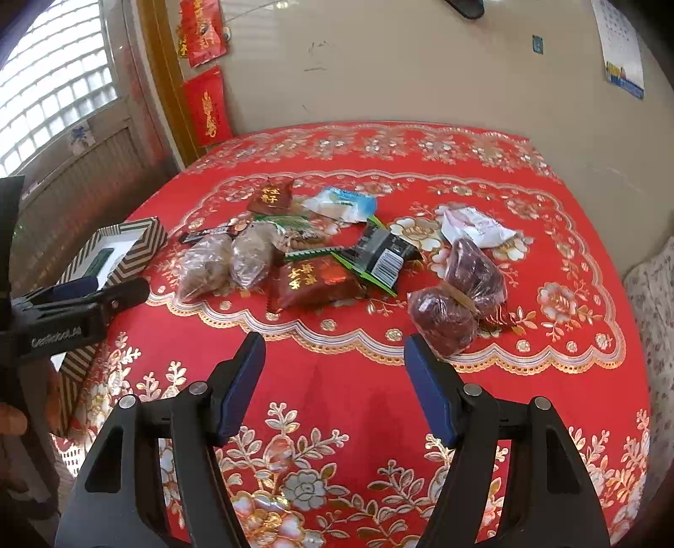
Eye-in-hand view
In the camera view, does sliding the red-brown packet at <314, 282> toward the white packet at <466, 221> mean moving it left or right? Answer in JSON.
=> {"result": "right"}
To swap the red-brown packet at <314, 282> and the white packet at <466, 221>, which way should someone at the camera slide the white packet at <466, 221>, left or right? Answer in JSON.
=> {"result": "left"}
